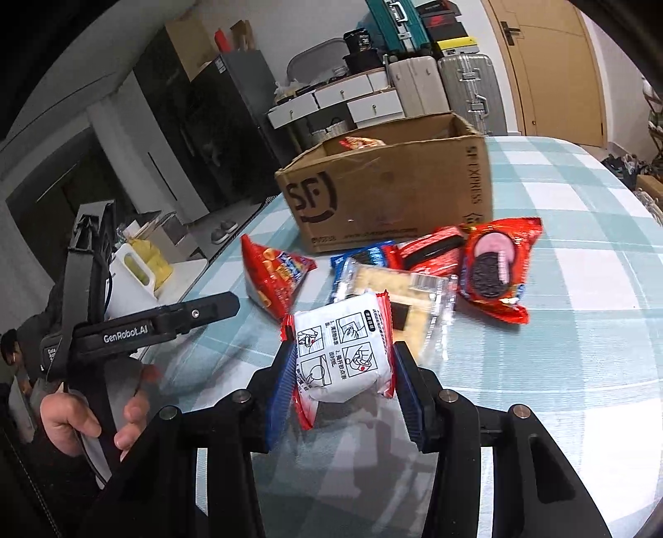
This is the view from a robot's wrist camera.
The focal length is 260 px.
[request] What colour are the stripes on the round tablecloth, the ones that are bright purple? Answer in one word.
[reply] Blue
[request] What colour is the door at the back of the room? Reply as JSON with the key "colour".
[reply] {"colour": "brown"}
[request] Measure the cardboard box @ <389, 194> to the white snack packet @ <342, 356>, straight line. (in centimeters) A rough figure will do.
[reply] I get 16 cm.
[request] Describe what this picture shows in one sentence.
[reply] A hand-held gripper holds a small white and red packet above a checked tablecloth, with other snack packets and a cardboard box behind it and suitcases in the background.
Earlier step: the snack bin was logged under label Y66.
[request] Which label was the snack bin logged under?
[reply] The snack bin was logged under label Y66.
